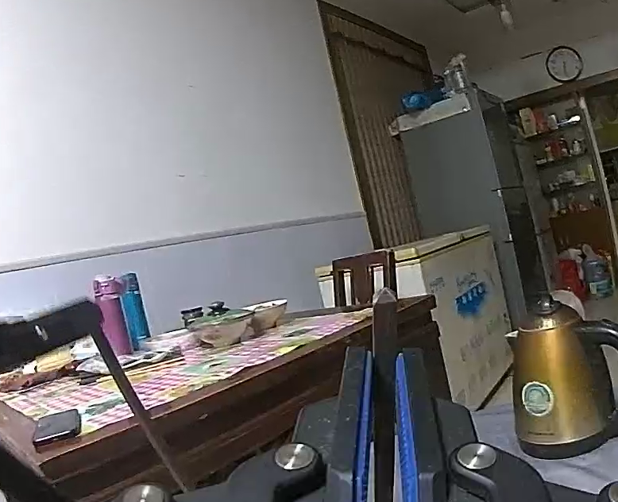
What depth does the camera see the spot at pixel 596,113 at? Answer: 418 centimetres
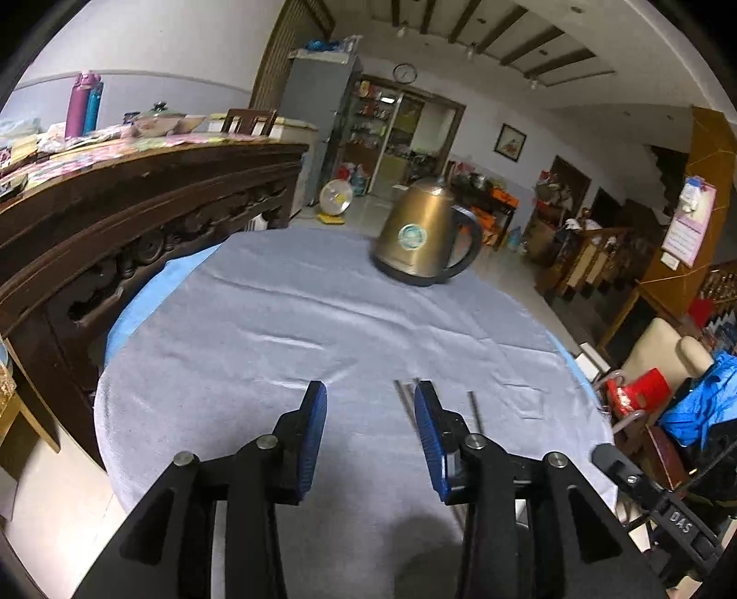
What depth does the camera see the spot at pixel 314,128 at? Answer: 198 centimetres
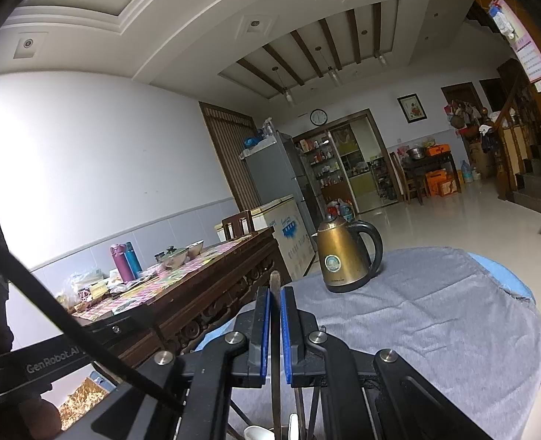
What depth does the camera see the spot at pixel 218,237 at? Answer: 235 centimetres
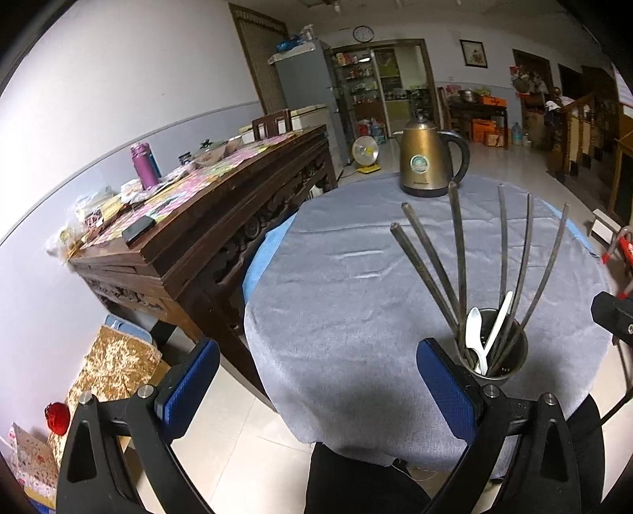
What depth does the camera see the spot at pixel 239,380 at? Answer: 59 centimetres
